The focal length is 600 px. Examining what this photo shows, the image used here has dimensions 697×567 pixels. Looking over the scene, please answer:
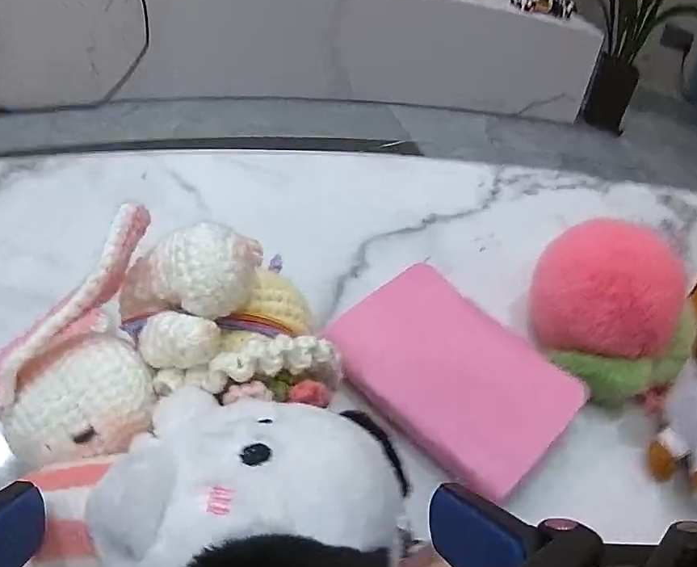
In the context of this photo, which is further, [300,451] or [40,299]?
[40,299]

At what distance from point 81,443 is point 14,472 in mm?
51

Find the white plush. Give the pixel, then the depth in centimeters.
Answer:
(238,479), 12.1 centimeters

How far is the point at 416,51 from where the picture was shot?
4.626ft

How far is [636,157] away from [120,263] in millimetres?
1798

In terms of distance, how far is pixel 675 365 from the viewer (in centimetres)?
27.4

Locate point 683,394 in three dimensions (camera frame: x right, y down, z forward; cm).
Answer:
(15.4, 4.5, 24.0)

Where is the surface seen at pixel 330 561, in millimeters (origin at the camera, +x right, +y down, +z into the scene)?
(-2, 56, 114)

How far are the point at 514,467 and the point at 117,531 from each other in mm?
154

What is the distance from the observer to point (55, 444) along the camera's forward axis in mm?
166

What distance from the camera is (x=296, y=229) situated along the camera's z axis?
334 millimetres

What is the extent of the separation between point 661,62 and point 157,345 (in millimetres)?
2354

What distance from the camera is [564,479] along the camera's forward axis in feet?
0.80

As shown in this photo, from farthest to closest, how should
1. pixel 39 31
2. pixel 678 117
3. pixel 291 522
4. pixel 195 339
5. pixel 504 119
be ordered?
pixel 678 117
pixel 504 119
pixel 39 31
pixel 195 339
pixel 291 522

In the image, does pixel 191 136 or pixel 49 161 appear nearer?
pixel 49 161

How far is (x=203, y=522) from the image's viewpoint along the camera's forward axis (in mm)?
111

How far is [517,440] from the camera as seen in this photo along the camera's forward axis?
0.22 m

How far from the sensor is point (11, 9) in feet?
3.41
